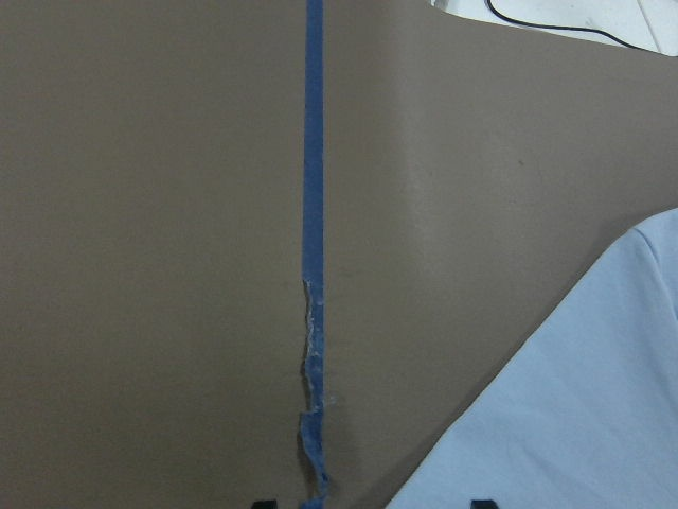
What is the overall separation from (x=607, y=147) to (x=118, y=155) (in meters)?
0.282

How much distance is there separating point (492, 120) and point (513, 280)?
0.105 meters

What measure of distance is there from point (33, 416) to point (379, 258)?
156mm

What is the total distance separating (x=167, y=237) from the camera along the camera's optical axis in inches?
8.73

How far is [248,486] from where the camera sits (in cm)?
18.5

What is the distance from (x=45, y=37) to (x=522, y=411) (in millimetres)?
301

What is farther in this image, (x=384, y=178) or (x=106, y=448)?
(x=384, y=178)

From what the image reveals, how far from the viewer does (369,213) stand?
0.815 feet

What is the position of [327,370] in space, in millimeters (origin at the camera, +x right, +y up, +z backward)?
(-5, -48, -210)

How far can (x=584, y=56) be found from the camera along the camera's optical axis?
341 mm

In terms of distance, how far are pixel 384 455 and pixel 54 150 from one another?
20.2cm

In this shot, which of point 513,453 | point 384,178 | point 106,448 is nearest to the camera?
point 106,448

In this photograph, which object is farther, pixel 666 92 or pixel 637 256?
pixel 666 92

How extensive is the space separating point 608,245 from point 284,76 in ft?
0.668

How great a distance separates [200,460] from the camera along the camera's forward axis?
18.5 centimetres

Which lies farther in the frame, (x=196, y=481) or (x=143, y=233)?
(x=143, y=233)

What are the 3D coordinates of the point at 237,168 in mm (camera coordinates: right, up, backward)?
(-50, 44, -245)

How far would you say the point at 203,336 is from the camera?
0.206m

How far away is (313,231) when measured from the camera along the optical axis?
0.237m

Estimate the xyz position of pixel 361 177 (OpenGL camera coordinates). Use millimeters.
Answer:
(12, 42, -257)

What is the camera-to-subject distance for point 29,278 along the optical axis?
0.202 m

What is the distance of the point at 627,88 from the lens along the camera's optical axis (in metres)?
0.336

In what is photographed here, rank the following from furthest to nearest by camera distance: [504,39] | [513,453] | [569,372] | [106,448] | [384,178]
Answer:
[504,39]
[384,178]
[569,372]
[513,453]
[106,448]
